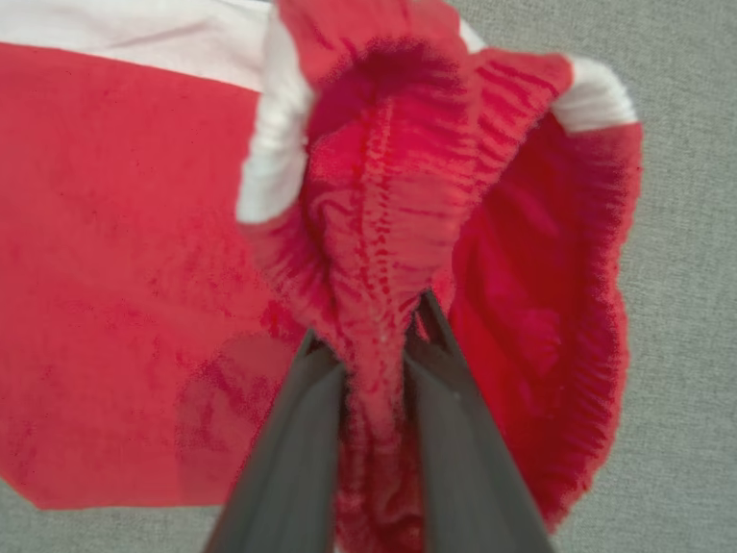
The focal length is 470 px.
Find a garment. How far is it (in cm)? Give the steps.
Position in the image: (54, 303)
Edges: (183, 504), (241, 0)
Span in the image = √((241 − 183)² + (504 − 0)²) = 507 px
True span ≈ 18.6 cm
Distance = focal length × true span / span in the image = 470 × 18.6 / 507 = 17.2 cm
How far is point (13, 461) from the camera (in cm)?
16.9
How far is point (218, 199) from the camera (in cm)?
17.1
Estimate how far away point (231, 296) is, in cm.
17.3
